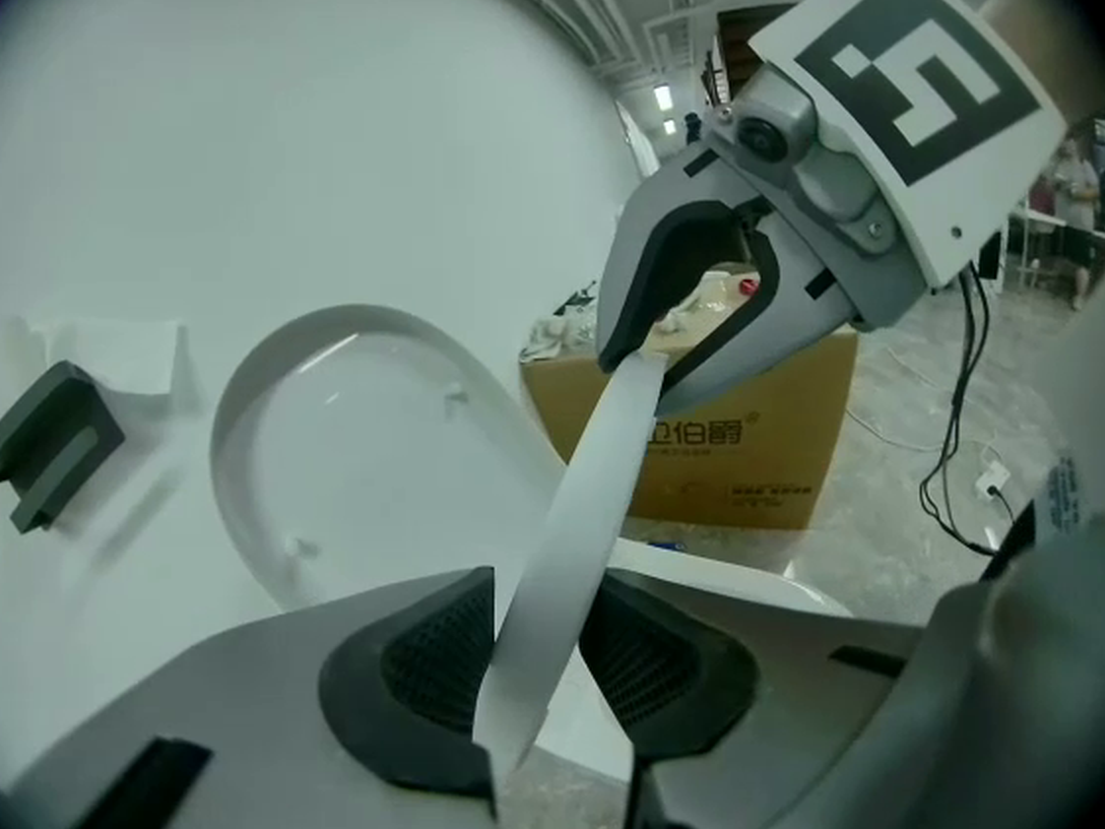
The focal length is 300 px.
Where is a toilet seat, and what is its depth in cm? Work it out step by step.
Pixel: (568, 534)
Endpoints: (534, 552), (600, 579)
Span in pixels = sqrt((600 - 534)^2 + (579 - 552)^2) = 71 px
Real span ≈ 2.3 cm
Depth = focal length * real span / span in pixels = 300 * 2.3 / 71 = 9.7 cm
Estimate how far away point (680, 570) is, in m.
0.427
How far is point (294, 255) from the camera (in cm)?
35.3
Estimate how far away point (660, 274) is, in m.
0.130
